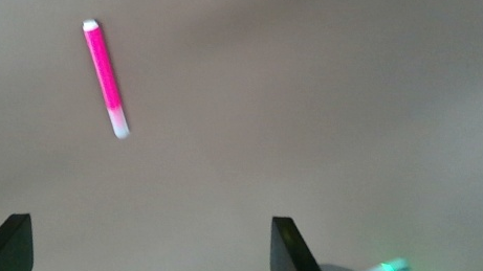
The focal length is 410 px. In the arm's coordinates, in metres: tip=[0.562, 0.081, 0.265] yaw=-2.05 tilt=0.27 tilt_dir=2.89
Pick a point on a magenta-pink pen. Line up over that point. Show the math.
Magenta-pink pen: at (90, 26)
Going straight down, the gripper lands at: (152, 38)
Gap right in the picture ≈ -0.060 m
Gap up in the picture ≈ 0.016 m
Picture right, in the arm's axes = (cos(yaw), sin(yaw)) = (cos(-2.05), sin(-2.05)) = (-0.461, -0.887)
Picture up, in the arm's axes = (-sin(yaw), cos(yaw)) = (0.887, -0.461)
Move = gap right * picture right + gap up * picture up = -0.060 * (-0.461, -0.887) + 0.016 * (0.887, -0.461) = (0.042, 0.046) m
Goal = tip + move = (0.562, 0.081) + (0.042, 0.046) = (0.604, 0.127) m
Distance to move = sqrt(0.042^2 + 0.046^2) = 0.062 m
Lined up already (within 0.02 m)? 0.062 >= 0.02, so no
